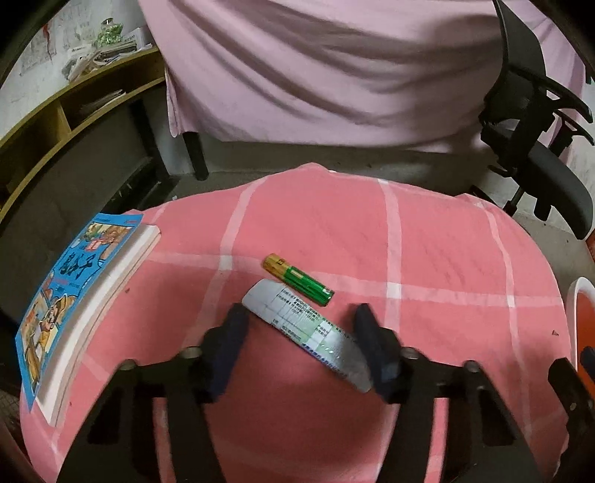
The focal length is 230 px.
Of the point at (407,215) and the point at (186,101), which one is farther from the camera? Format: JSON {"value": "point at (186,101)"}
Of the point at (427,169) and the point at (323,261), which one is farther from the camera? Format: JSON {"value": "point at (427,169)"}
Of the point at (123,125) and the point at (320,375), which one is farther from the camera? Format: JSON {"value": "point at (123,125)"}
Taking 200 centimetres as the threshold, is the point at (206,159) beyond it from the camera? Format: JSON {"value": false}
Tell me how far it is between the point at (186,101) and the point at (206,159). Report lengths in cm. Round it. Format: JSON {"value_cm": 37}
